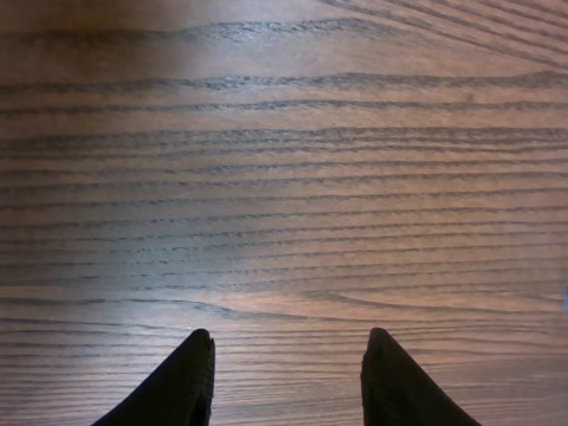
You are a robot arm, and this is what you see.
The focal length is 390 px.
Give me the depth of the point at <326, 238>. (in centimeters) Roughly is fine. 18 cm.
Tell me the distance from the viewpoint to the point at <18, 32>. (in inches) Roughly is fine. 5 in.
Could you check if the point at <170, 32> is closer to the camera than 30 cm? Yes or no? Yes.
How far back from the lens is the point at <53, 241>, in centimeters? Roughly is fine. 14 cm.
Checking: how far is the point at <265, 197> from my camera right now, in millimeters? 159 mm.
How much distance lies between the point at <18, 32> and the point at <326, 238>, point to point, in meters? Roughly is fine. 0.13 m.
